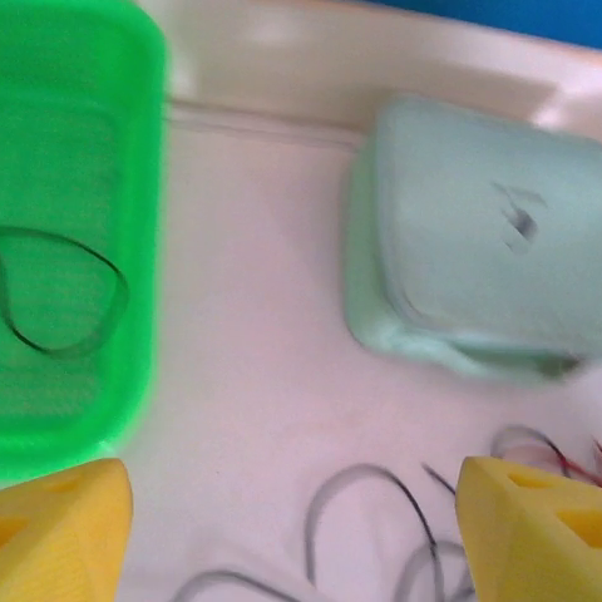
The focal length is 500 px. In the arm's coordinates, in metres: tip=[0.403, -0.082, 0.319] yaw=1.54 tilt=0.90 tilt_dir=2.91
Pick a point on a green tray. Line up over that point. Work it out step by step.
Green tray: at (136, 188)
Going straight down, the gripper lands at: (193, 511)
Gap right in the picture ~ -0.060 m
Gap up in the picture ~ 0.208 m
Picture right, in the arm's axes = (cos(yaw), sin(yaw)) = (cos(1.54), sin(1.54)) = (0.031, 1.000)
Picture up, in the arm's axes = (-sin(yaw), cos(yaw)) = (-1.000, 0.031)
Move = gap right * picture right + gap up * picture up = -0.060 * (0.031, 1.000) + 0.208 * (-1.000, 0.031) = (-0.210, -0.054) m
New position = tip + move = (0.403, -0.082) + (-0.210, -0.054) = (0.193, -0.136) m
Length of the move = sqrt((-0.210)**2 + (-0.054)**2) = 0.217 m
Lined up before the move (within 0.02 m)? 0.217 >= 0.02, so no
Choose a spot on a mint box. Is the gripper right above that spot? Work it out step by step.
Mint box: at (498, 240)
Going straight down, the gripper lands at: (193, 511)
Gap right in the picture ~ 0.228 m
Gap up in the picture ~ 0.204 m
Picture right, in the arm's axes = (cos(yaw), sin(yaw)) = (cos(1.54), sin(1.54)) = (0.031, 1.000)
Picture up, in the arm's axes = (-sin(yaw), cos(yaw)) = (-1.000, 0.031)
Move = gap right * picture right + gap up * picture up = 0.228 * (0.031, 1.000) + 0.204 * (-1.000, 0.031) = (-0.197, 0.234) m
New position = tip + move = (0.403, -0.082) + (-0.197, 0.234) = (0.206, 0.152) m
Length of the move = sqrt((-0.197)**2 + 0.234**2) = 0.306 m
Lined up (within 0.02 m)? 0.306 >= 0.02, so no
